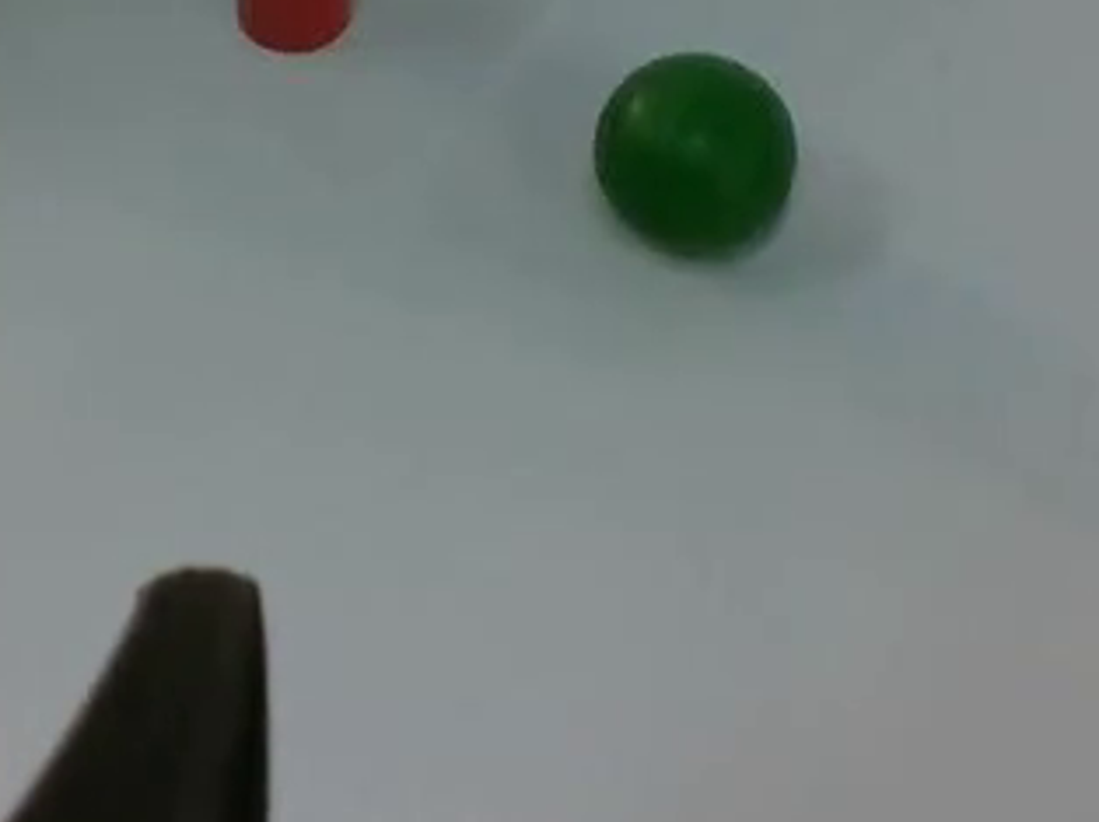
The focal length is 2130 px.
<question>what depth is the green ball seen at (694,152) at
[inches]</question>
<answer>18.1</answer>
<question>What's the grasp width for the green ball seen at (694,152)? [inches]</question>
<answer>1.7</answer>
